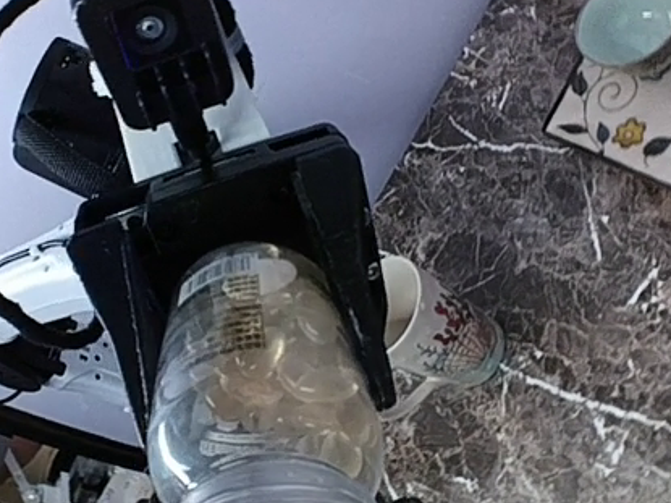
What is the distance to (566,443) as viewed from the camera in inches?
16.59

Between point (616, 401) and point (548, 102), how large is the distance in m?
0.343

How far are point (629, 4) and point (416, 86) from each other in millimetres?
373

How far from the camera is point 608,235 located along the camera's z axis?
47.1 cm

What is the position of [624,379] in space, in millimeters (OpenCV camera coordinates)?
(238, 103, 405)

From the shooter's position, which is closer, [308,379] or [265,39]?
[308,379]

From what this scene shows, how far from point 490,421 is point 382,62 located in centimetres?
50.9

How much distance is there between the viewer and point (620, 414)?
0.396 m

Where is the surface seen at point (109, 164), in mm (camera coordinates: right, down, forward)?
(-101, -39, 232)

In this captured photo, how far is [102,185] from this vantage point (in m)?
0.246

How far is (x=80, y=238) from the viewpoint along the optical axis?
0.159 meters

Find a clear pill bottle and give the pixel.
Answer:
(267, 406)

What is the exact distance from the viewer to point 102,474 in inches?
45.21

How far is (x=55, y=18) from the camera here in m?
0.564

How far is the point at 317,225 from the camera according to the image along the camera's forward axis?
15.6cm

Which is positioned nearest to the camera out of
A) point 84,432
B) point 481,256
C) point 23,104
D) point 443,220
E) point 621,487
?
point 23,104

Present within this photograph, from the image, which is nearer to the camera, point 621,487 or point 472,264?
point 621,487

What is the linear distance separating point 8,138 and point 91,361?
0.323 meters
